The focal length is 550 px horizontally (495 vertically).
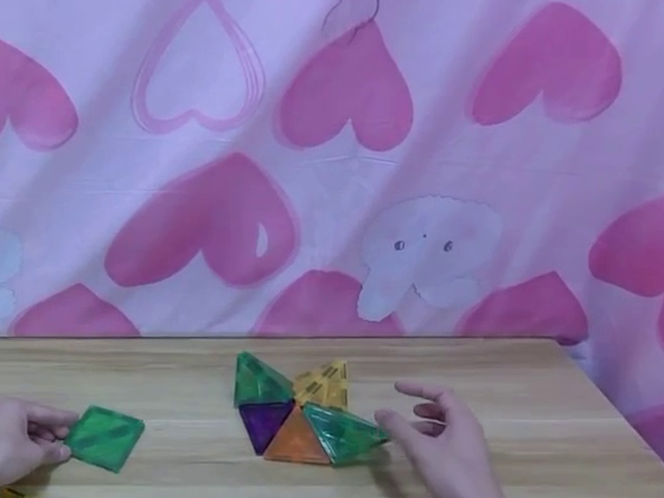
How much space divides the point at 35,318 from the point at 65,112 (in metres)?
0.322

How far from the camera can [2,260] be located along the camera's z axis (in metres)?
0.623

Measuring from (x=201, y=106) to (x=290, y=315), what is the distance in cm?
33.9

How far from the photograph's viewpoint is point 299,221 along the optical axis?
2.318 feet

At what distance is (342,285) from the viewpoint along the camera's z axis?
772mm

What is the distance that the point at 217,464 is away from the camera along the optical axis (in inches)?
22.91

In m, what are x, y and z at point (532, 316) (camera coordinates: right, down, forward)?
(0.265, 0.105, 0.879)

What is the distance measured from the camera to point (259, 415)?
2.074 ft

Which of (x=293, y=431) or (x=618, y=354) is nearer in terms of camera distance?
(x=293, y=431)

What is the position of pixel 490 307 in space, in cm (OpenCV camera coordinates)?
(20.8, 9.0, 85.4)

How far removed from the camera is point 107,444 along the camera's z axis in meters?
0.568

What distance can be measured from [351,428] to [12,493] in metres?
0.367

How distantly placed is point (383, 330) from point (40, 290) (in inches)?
18.71

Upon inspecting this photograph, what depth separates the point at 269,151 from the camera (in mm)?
651

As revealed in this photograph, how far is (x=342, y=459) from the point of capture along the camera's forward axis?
61.8cm

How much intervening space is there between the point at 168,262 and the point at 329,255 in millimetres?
208

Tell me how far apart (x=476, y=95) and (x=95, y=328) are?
0.564 metres

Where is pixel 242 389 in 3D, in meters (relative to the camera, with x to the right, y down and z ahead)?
(-0.106, 0.190, 0.667)

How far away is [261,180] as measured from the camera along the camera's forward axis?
2.182ft
